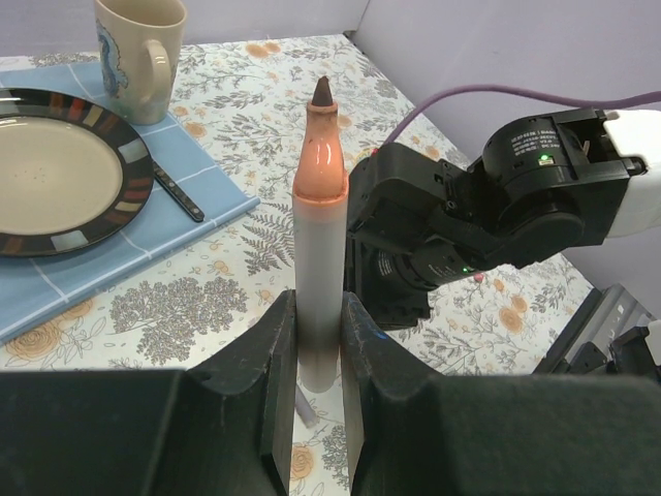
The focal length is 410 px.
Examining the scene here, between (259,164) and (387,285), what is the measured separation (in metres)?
0.29

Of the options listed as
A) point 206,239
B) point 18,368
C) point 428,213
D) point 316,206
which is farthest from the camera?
point 206,239

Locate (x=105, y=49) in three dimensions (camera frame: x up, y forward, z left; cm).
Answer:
(22.0, 43.5, 23.5)

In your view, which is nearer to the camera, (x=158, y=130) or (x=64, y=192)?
(x=64, y=192)

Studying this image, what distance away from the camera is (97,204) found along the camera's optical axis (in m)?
0.42

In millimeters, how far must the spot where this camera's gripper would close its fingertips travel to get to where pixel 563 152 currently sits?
180

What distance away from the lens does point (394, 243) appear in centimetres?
28.1

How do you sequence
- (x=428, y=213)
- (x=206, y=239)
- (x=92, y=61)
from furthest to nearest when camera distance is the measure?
(x=92, y=61)
(x=206, y=239)
(x=428, y=213)

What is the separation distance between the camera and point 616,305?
68.6cm

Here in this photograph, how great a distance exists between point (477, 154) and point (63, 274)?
2.404 ft

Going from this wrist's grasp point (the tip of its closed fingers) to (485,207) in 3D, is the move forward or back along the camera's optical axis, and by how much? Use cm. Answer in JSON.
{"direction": "forward", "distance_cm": 12.0}

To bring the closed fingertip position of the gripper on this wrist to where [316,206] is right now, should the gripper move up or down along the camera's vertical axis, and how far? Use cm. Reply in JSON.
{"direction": "up", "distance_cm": 2.9}

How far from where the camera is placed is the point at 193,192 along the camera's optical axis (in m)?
0.48

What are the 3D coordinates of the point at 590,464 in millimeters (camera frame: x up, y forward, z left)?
(-16, 29, -20)

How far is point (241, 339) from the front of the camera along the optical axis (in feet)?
0.32

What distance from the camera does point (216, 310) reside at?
1.364 feet

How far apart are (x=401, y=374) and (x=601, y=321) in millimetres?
726

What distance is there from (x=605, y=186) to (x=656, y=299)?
636 millimetres

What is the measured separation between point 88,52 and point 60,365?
44.4cm

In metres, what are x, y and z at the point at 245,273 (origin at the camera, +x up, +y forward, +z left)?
(-0.024, 0.453, 0.086)

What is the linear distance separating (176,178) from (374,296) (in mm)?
285

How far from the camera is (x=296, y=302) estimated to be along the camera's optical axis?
0.12m

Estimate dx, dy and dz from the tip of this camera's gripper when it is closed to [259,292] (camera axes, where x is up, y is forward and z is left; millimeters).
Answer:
(-27, 296, 67)

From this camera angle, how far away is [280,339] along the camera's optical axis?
97 mm

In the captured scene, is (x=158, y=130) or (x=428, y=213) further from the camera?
(x=158, y=130)

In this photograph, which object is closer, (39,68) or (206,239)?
(206,239)

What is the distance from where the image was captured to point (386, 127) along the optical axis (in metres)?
0.73
